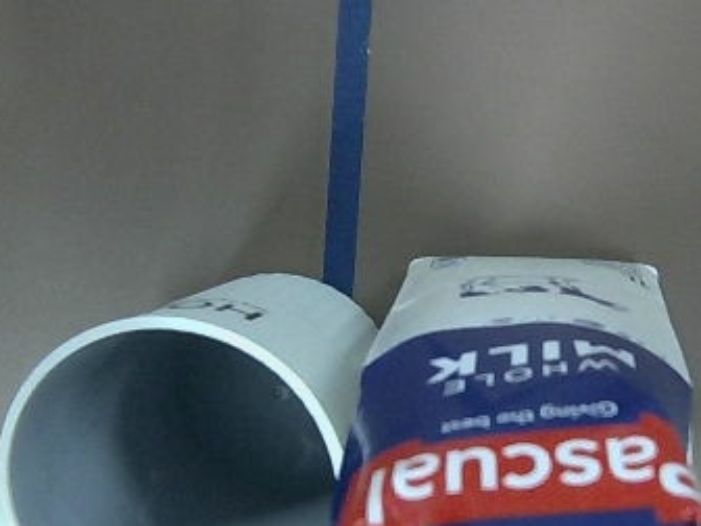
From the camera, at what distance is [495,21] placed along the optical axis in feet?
0.947

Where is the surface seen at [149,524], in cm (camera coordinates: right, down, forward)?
(-5.7, 7.5, 27.8)

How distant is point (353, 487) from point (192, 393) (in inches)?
6.78

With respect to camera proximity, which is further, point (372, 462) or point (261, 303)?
point (261, 303)

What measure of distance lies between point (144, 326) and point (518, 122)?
0.132m

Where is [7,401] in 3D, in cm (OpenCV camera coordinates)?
(-11.5, 4.7, 33.7)

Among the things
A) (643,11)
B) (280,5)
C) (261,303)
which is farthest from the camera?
(280,5)

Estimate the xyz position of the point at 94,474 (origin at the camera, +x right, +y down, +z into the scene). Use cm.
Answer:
(-6.9, 5.8, 26.9)

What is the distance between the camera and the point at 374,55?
29.7 cm

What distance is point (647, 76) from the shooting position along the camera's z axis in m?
0.282

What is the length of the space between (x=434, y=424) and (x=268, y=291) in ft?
0.408

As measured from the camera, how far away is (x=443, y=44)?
293mm

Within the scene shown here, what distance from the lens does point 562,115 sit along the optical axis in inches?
11.35

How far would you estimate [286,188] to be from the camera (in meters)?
0.308

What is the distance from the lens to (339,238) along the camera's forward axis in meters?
0.307

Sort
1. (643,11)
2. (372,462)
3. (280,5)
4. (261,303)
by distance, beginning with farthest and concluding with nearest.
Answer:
(280,5) → (643,11) → (261,303) → (372,462)

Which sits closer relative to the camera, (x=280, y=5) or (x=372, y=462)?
(x=372, y=462)

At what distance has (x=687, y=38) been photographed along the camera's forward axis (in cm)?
27.8

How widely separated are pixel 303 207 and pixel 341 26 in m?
0.056

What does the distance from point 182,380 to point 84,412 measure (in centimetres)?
5.9

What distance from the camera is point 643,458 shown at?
0.475 ft

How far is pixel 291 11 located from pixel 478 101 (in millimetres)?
62

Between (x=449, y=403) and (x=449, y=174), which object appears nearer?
(x=449, y=403)
